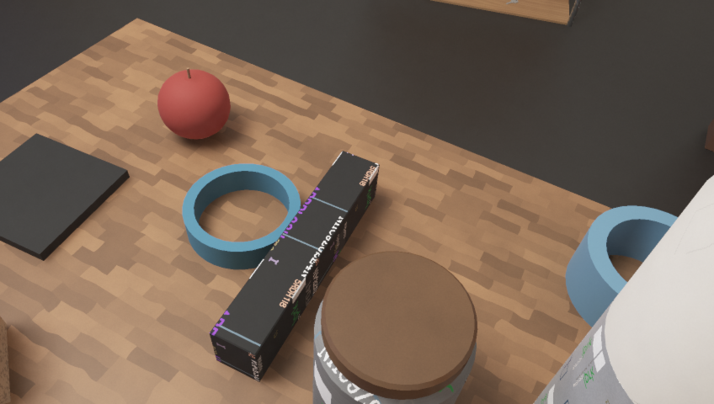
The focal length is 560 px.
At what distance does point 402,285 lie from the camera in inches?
11.89

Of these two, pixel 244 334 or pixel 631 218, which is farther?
pixel 631 218

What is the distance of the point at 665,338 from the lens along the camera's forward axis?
203 mm

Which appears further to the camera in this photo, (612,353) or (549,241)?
(549,241)

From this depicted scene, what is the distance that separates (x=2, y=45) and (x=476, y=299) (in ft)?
5.895

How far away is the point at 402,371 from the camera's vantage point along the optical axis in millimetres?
270

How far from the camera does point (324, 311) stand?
0.948ft

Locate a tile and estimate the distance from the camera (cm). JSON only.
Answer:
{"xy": [50, 193], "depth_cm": 46.7}

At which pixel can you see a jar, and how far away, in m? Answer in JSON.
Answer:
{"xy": [393, 333], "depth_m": 0.283}

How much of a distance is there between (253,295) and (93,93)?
32.4cm

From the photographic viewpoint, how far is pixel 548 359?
1.335 feet

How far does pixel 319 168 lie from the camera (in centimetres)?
51.9

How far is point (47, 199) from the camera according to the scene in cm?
46.2

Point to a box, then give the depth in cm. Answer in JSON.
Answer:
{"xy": [294, 268], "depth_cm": 39.6}

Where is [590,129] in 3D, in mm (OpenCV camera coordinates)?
(674, -210, 1618)

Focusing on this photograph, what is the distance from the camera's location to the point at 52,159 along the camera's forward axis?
0.492m

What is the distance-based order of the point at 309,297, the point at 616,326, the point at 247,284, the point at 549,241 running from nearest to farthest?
the point at 616,326 → the point at 247,284 → the point at 309,297 → the point at 549,241

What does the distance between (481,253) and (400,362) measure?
21.3cm

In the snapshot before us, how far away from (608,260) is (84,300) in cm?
38.6

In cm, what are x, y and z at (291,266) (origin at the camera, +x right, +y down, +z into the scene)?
(-4.6, 4.6, 39.6)
